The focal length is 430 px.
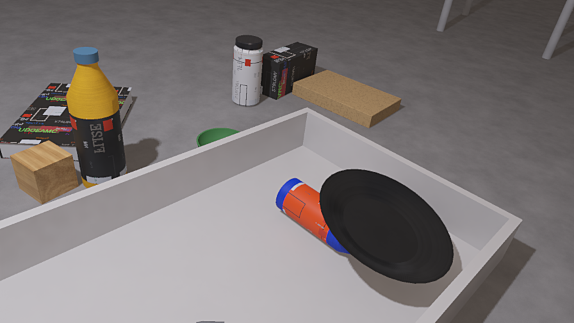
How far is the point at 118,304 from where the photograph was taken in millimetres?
489

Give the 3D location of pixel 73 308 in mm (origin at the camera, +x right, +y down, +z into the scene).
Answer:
(-238, 164, 479)

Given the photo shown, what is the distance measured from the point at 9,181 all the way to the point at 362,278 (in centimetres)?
54.2

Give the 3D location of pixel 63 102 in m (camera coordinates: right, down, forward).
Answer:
(-0.420, -0.110, 0.809)

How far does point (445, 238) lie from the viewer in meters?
0.579

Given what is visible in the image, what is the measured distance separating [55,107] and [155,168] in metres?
0.335

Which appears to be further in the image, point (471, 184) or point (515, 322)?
point (471, 184)

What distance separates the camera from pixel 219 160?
0.675 metres

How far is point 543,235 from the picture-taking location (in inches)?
26.73

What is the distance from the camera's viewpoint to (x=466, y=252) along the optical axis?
62.2 cm

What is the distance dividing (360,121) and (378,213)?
36.6 centimetres

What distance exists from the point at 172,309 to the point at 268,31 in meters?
1.109

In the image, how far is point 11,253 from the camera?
493 mm

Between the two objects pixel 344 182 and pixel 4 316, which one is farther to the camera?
pixel 344 182

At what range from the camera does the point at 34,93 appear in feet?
2.932

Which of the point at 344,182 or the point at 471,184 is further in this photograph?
the point at 471,184

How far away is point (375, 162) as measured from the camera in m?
0.713

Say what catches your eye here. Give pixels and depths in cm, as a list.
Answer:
- bottle (95,121): 59.1 cm
- jar (247,70): 89.2 cm
- box (286,68): 97.1 cm
